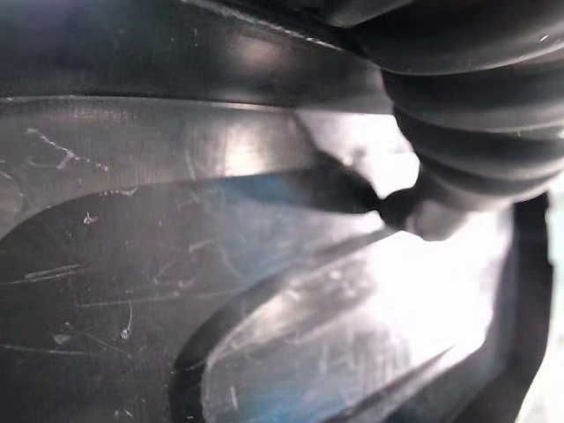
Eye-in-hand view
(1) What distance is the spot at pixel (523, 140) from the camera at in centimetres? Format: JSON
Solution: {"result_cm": 6.6}
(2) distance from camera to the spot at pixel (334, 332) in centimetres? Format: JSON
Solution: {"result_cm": 12.1}
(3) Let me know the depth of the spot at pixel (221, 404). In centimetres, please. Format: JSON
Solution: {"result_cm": 10.0}
